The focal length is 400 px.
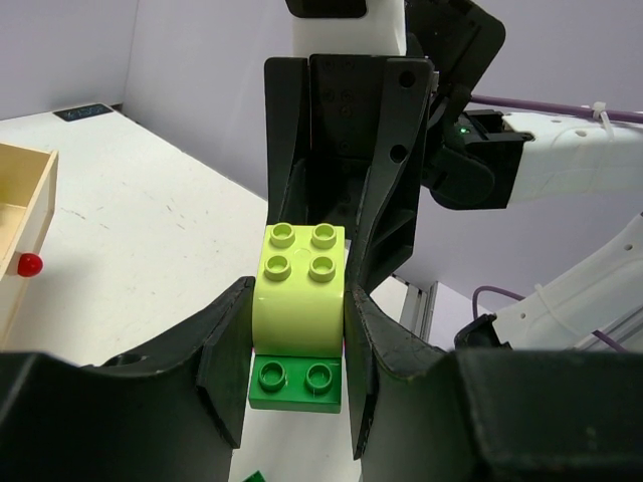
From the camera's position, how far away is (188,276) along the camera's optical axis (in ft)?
1.740

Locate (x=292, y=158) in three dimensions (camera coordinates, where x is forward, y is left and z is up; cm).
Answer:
(19.2, 1.0, 4.2)

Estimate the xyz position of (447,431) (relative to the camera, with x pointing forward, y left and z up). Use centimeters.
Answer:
(4.1, -1.4, -2.0)

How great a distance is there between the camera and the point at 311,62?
197 millimetres

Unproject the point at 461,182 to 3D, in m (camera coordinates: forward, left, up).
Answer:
(0.279, -0.105, 0.044)

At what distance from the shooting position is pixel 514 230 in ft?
2.243

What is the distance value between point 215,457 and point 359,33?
191mm

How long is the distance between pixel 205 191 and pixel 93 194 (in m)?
0.180

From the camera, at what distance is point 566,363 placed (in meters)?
0.033

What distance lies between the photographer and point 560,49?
53.2cm

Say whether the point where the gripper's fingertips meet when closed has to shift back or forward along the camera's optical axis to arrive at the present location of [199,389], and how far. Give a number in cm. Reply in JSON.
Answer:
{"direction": "back", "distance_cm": 7.1}

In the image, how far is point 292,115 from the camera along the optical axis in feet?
0.634

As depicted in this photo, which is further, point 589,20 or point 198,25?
point 198,25

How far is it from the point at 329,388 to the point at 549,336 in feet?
1.248

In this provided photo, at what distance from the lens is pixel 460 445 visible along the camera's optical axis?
38mm

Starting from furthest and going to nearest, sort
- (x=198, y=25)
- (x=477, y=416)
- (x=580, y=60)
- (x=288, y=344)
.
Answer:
(x=198, y=25)
(x=580, y=60)
(x=288, y=344)
(x=477, y=416)

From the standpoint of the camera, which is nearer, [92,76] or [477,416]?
[477,416]

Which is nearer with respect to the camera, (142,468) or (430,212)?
(142,468)

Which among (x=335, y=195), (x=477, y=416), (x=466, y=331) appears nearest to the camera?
(x=477, y=416)

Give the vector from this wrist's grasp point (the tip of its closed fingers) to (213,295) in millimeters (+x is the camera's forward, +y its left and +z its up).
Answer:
(374, 128, -51)

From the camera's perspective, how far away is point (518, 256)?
0.702 meters

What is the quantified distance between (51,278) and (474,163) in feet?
1.485

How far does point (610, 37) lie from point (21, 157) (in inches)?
27.50

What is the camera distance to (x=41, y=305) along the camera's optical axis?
16.32 inches

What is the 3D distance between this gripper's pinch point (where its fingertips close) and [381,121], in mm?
88

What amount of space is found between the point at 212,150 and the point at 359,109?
0.662 m

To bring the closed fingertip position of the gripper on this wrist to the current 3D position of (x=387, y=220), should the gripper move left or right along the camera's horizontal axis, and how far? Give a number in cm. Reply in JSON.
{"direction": "right", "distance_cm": 4.3}
